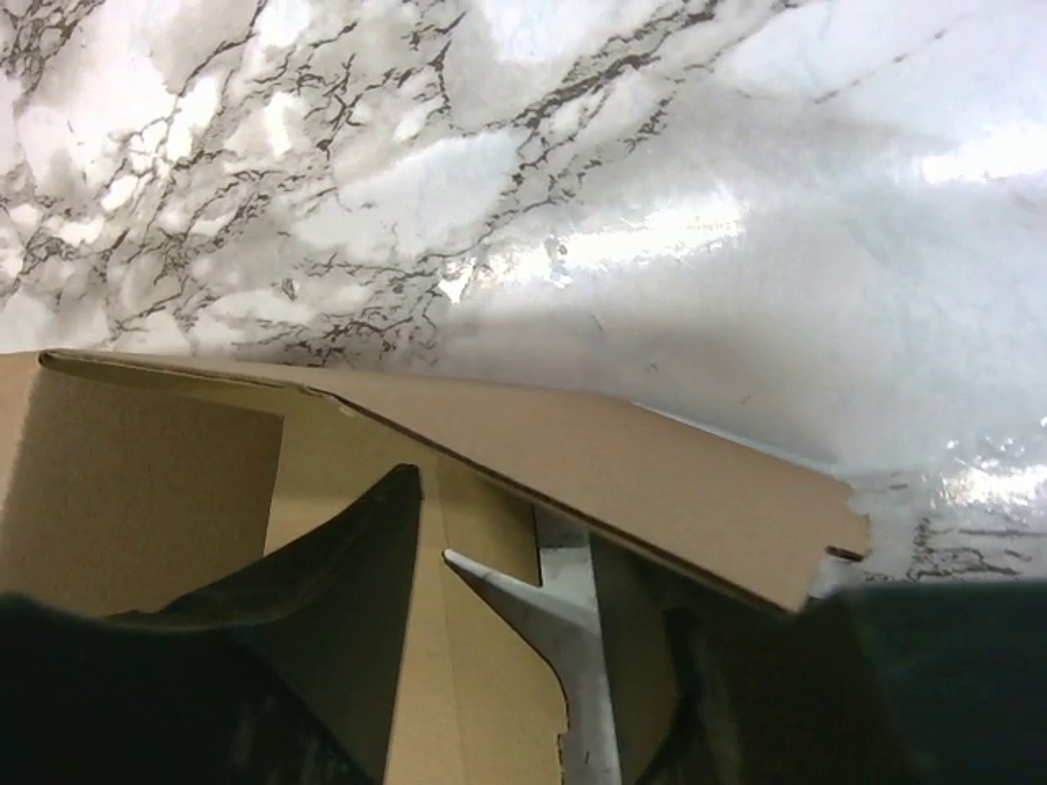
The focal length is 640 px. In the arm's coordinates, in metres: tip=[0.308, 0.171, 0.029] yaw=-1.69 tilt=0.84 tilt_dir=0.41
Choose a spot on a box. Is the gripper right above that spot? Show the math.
Box: pixel (154, 473)
Going straight down, the gripper lands at: (531, 465)
Error right in the picture ≈ -0.081 m
Error up in the picture ≈ -0.001 m
Picture right, in the arm's axes = (cos(yaw), sin(yaw)) = (cos(-1.69), sin(-1.69)) = (-0.119, -0.993)
Picture up, in the arm's axes = (-sin(yaw), cos(yaw)) = (0.993, -0.119)
Move = error right × picture right + error up × picture up = -0.081 × (-0.119, -0.993) + (-0.001) × (0.993, -0.119) = (0.009, 0.081) m
Goal = tip + move = (0.308, 0.171) + (0.009, 0.081) = (0.317, 0.252) m
Distance to move = √(0.009² + 0.081²) = 0.081 m
Lined up (within 0.02 m)? 0.081 ≥ 0.02, so no
